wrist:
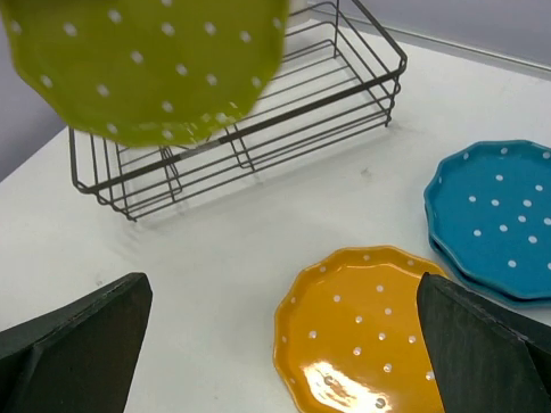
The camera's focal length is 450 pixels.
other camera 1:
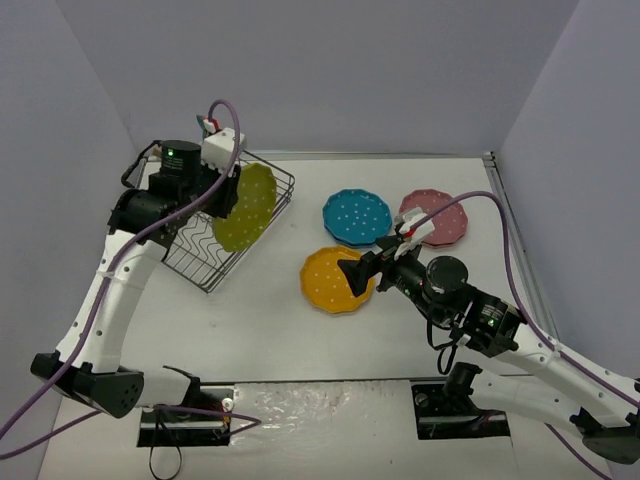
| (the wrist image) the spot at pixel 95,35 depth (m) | 0.308 |
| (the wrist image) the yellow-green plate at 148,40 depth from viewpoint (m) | 0.323 |
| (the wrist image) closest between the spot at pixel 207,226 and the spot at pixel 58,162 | spot at pixel 207,226 |
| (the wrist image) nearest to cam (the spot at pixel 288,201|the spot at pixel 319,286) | spot at pixel 319,286 |
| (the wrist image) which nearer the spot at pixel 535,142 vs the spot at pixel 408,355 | spot at pixel 408,355 |
